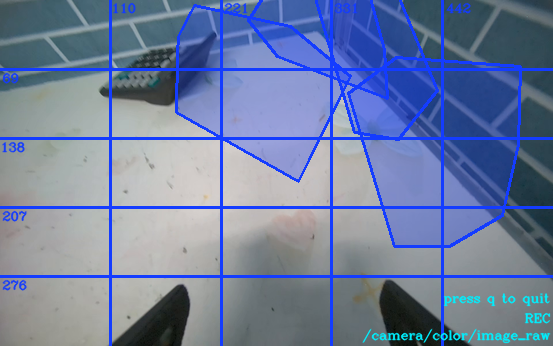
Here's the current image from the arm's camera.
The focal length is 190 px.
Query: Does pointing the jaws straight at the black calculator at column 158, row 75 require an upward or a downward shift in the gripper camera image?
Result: To aim directly at the black calculator at column 158, row 75, the end effector must shift, in its own camera frame, up.
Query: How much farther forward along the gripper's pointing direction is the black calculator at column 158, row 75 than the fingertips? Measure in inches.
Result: To be level with the black calculator at column 158, row 75, the gripper must still advance 9.0 inches.
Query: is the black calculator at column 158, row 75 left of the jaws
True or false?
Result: true
